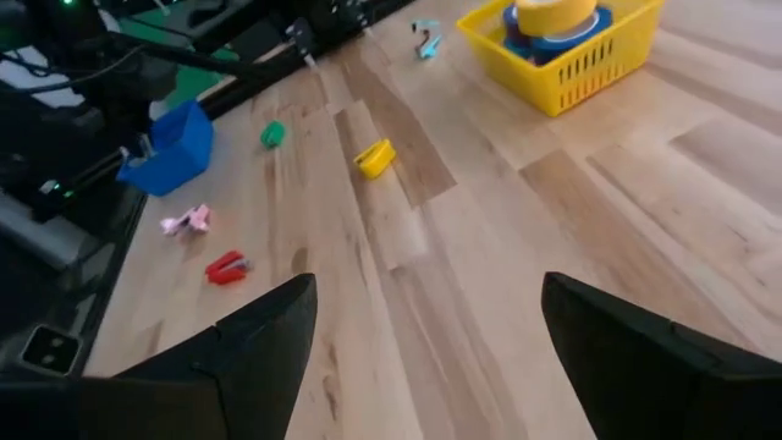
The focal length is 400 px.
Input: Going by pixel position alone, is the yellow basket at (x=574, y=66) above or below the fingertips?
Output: above
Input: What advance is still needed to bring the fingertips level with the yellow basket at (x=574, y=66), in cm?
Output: ~22.0 cm
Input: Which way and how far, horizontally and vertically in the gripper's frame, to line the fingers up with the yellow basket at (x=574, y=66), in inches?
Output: 4.8 in right; 2.4 in up
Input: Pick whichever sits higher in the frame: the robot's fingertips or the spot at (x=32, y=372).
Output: the robot's fingertips
